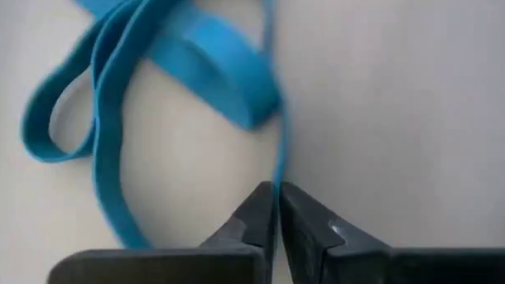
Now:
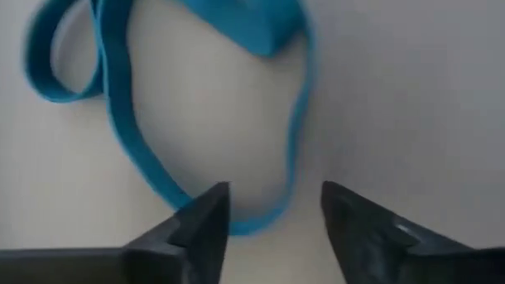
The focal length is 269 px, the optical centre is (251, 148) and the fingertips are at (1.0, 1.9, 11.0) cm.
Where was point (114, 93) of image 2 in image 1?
[103, 152]
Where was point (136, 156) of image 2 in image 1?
[111, 212]
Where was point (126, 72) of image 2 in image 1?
[117, 135]
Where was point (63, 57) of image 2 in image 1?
[60, 121]
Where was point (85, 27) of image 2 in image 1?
[84, 99]
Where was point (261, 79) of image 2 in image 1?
[245, 147]
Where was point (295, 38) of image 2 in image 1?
[275, 113]
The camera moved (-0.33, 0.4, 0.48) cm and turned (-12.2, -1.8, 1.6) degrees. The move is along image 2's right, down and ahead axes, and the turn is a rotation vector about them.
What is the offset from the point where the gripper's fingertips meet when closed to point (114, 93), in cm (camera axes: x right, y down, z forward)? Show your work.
Match in image 1: (103, 152)
Lens distortion: small
With the camera's turn undone = (103, 152) rotated by (12.2, 1.8, -1.6) degrees = (111, 99)
Parallax in y = 99 - 93 = 6 px, too small to triangulate
Estimated depth ≈ 11.7 cm
Right of the camera = (x - centre x) × depth / focal length = (114 - 251) × 11.7 / 269 = -6.0 cm
Down from the camera = (y - centre y) × depth / focal length = (93 - 148) × 11.7 / 269 = -2.4 cm
From the fingertips = (right, down, depth) - fingertips = (-6.0, -2.4, 11.7) - (1.0, 1.9, 11.0) = (-7.0, -4.3, 0.7) cm
If I closed now, would that point be between the fingertips? no
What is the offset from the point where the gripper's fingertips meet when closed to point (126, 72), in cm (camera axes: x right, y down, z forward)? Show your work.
Match in image 1: (117, 135)
Lens distortion: small
With the camera's turn undone = (117, 135) rotated by (12.2, 1.8, -1.6) degrees = (122, 81)
Parallax in y = 81 - 72 = 9 px, too small to triangulate
Estimated depth ≈ 12.1 cm
Right of the camera = (x - centre x) × depth / focal length = (126 - 251) × 12.1 / 269 = -5.6 cm
Down from the camera = (y - centre y) × depth / focal length = (72 - 148) × 12.1 / 269 = -3.4 cm
From the fingertips = (right, down, depth) - fingertips = (-5.6, -3.4, 12.1) - (1.0, 1.9, 11.0) = (-6.6, -5.3, 1.1) cm
If I closed now, would that point be between the fingertips? no
